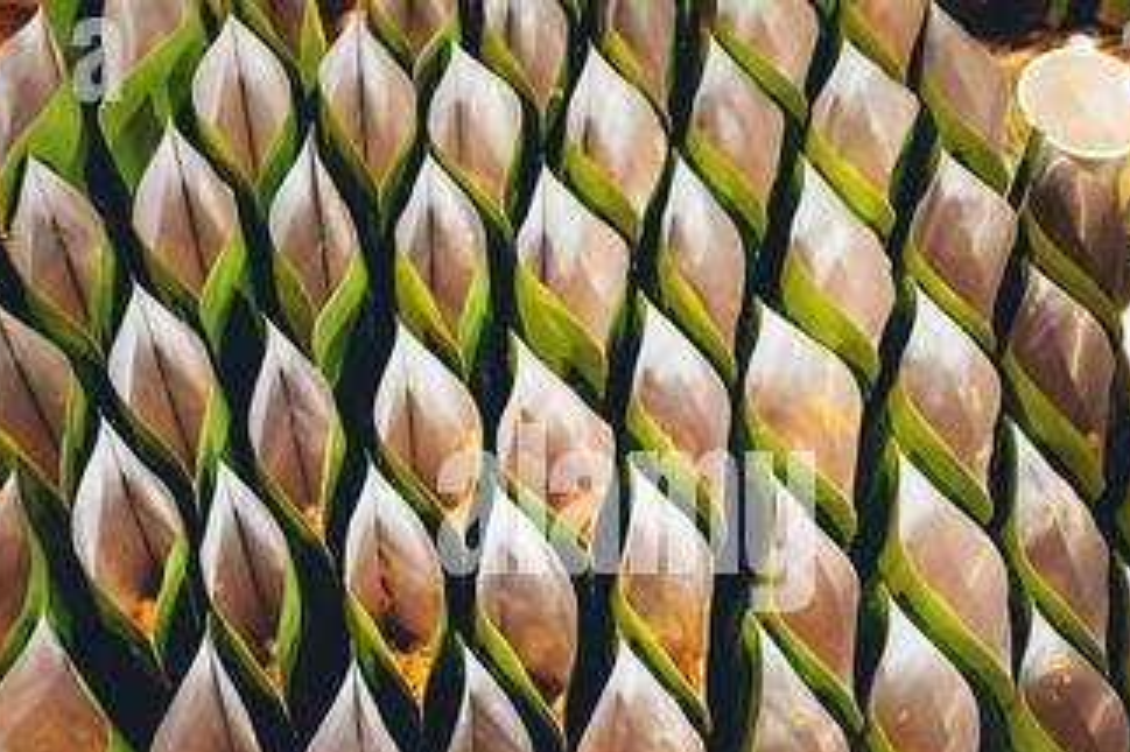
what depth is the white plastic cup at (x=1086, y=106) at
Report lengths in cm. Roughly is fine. 153
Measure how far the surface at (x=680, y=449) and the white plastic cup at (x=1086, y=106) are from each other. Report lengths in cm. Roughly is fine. 41
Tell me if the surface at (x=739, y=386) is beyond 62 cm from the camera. Yes
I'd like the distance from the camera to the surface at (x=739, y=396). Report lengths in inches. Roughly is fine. 50
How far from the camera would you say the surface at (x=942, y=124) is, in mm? 1347
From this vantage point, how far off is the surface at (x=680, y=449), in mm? 1286
